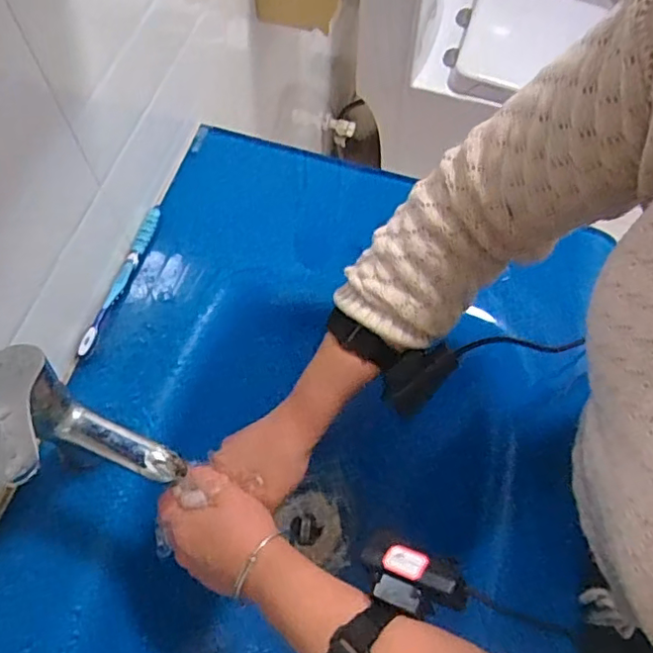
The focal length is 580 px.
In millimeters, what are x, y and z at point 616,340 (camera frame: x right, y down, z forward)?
(157, 8, 314)

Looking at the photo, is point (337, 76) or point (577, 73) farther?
point (337, 76)

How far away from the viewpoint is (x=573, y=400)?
590 mm

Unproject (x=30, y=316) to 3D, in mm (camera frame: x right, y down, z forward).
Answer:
(-246, -9, 482)

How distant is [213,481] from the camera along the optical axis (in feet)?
1.477

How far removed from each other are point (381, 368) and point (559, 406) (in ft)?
0.807

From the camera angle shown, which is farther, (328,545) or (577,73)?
(328,545)

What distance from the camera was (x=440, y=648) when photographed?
34.4cm

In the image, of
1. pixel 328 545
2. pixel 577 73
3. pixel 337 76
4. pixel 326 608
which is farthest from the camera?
pixel 337 76

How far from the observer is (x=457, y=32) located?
1384 millimetres

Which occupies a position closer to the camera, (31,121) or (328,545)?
(31,121)

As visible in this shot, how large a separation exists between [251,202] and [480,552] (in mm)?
452

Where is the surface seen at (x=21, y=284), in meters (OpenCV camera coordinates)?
(-0.244, -0.034, 0.463)

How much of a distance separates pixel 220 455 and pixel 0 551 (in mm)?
212

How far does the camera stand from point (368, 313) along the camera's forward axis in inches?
17.13

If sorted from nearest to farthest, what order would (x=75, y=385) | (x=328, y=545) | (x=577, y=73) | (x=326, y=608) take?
1. (x=577, y=73)
2. (x=326, y=608)
3. (x=75, y=385)
4. (x=328, y=545)

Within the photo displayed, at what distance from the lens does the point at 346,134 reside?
4.767 feet

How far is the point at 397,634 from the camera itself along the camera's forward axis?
351 millimetres

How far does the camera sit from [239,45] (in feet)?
4.026

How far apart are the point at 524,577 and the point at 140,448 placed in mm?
388

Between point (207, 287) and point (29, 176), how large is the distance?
22.5cm

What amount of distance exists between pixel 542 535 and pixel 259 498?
0.973 ft

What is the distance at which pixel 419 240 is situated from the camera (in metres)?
0.417
